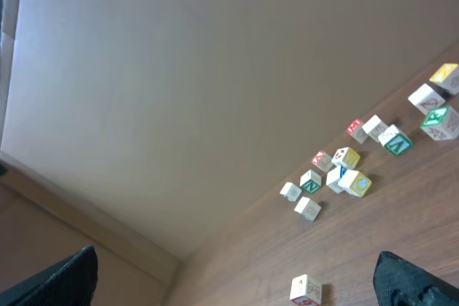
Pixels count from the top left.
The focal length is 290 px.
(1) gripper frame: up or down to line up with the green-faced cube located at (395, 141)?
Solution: down
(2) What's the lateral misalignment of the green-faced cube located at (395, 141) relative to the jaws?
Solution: 22.9 centimeters to the right
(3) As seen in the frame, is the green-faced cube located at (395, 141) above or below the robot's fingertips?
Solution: above
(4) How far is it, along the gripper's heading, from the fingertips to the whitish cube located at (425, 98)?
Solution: 33.6 centimeters
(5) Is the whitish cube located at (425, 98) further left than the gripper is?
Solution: no
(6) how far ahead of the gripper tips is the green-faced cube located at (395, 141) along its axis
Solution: 31.9 centimeters
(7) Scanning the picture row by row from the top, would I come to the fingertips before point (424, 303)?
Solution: yes
